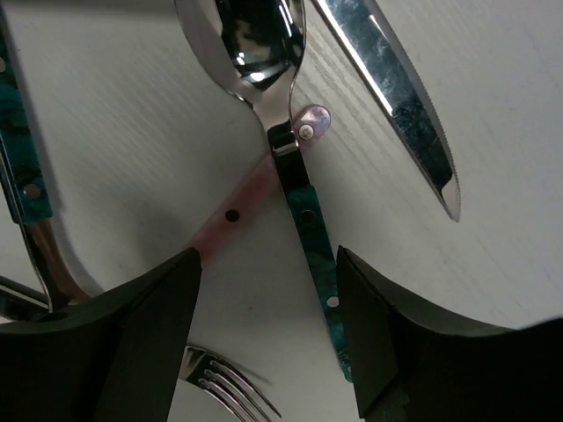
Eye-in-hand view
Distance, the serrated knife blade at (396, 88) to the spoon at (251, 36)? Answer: approx 2.4 inches
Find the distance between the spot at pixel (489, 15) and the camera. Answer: Estimated at 5.2 inches.
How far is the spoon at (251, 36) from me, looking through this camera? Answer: The camera is 5.0 inches from the spoon at (251, 36).
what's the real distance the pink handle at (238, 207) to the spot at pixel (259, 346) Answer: The distance is about 3.2 inches.
